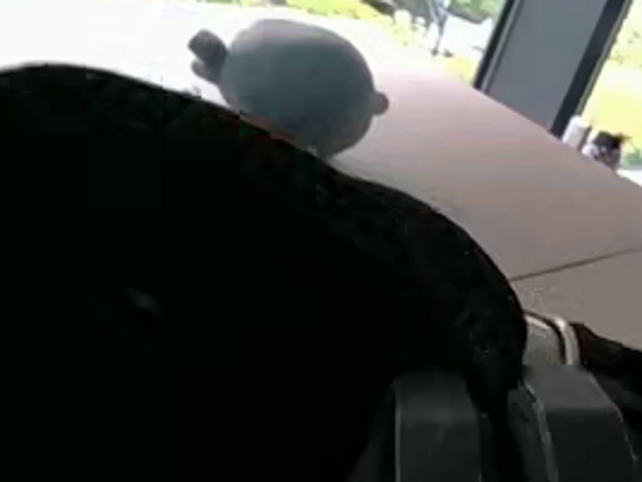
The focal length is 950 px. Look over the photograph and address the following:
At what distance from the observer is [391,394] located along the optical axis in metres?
0.090

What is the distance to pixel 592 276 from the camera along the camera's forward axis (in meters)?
0.516

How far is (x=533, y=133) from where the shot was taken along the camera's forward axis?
2.450 feet

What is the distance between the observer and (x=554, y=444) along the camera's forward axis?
0.239 ft

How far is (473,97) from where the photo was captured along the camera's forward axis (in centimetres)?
78.9

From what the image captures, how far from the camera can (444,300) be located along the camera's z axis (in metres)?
0.104

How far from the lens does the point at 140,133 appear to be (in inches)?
4.32

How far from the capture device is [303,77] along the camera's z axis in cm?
53.6

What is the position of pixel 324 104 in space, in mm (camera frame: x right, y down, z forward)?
(3, -75, 536)

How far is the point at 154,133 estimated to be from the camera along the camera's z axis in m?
0.110
